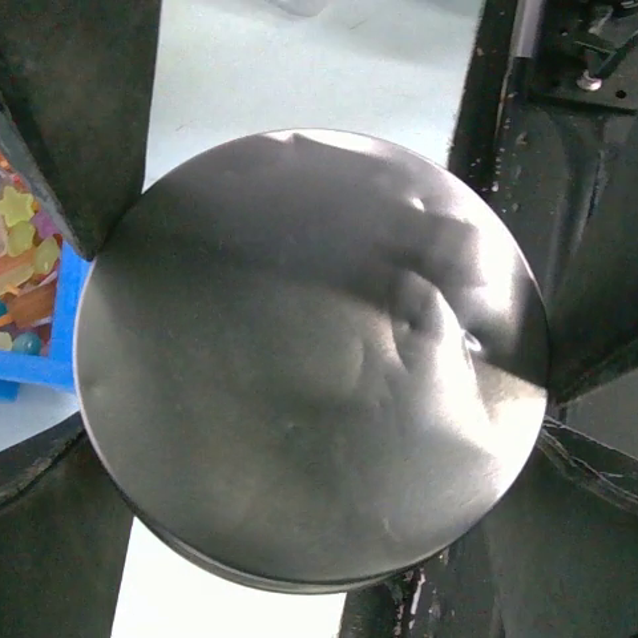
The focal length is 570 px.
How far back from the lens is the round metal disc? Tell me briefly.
Somewhere near 9.4 centimetres.
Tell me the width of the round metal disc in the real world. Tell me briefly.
7.8 centimetres, roughly.
